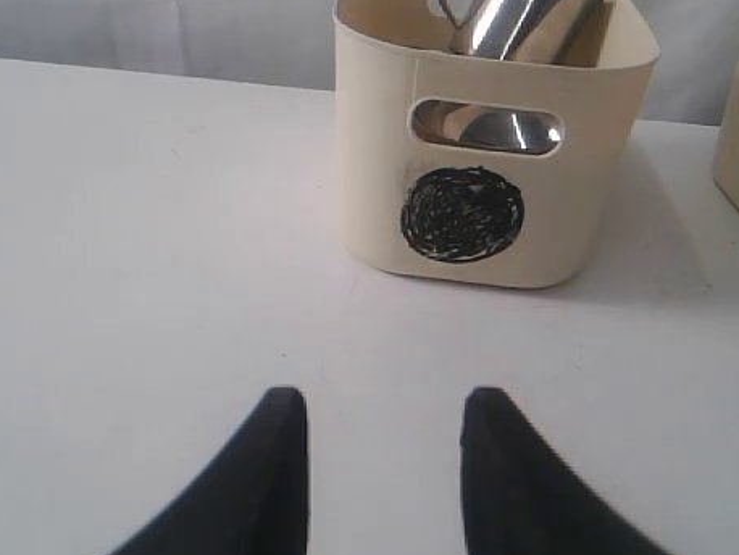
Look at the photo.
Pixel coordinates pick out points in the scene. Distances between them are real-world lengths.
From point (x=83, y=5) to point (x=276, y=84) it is 0.191 meters.
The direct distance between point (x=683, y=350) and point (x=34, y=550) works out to 0.333 meters.
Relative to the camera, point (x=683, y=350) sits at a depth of 0.442 meters.
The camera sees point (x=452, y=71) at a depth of 0.381 meters.
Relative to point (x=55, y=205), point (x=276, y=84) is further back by 0.253 meters.
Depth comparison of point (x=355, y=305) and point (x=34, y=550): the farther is point (x=355, y=305).
